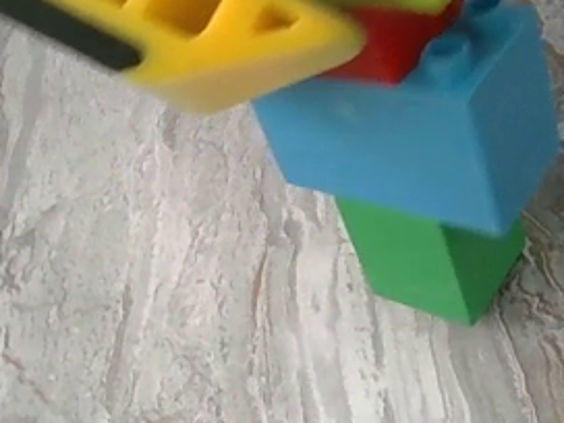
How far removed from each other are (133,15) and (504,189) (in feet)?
0.267

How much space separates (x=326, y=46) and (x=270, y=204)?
0.495 ft

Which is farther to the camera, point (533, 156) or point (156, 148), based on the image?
point (156, 148)

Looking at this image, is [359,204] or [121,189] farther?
[121,189]

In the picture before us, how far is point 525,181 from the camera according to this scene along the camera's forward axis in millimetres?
168

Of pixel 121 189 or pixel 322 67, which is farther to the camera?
pixel 121 189

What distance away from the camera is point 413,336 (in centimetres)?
22.8

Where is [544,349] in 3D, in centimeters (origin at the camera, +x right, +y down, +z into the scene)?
(6.6, 3.5, 20.6)

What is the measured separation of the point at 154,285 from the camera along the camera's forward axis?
291 mm

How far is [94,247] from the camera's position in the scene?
12.57 inches

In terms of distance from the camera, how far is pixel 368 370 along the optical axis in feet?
0.755

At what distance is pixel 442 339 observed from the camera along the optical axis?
223 millimetres

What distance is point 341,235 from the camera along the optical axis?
0.258m

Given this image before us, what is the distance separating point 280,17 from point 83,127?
24.9cm

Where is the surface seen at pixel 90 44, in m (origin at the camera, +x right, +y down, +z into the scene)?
(-0.030, -0.026, 0.127)

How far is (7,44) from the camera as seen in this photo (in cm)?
44.3

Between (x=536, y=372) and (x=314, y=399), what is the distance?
64 millimetres
